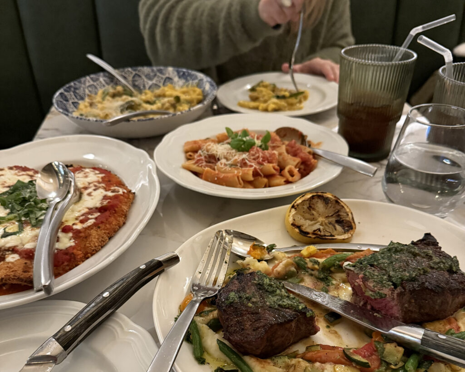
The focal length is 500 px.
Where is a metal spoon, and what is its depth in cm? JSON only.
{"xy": [251, 239], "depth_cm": 53.9}
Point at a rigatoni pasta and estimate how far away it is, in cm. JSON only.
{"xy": [248, 159], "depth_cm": 65.9}
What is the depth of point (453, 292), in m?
0.46
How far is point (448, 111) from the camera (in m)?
0.57
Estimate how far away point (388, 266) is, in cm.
47.2
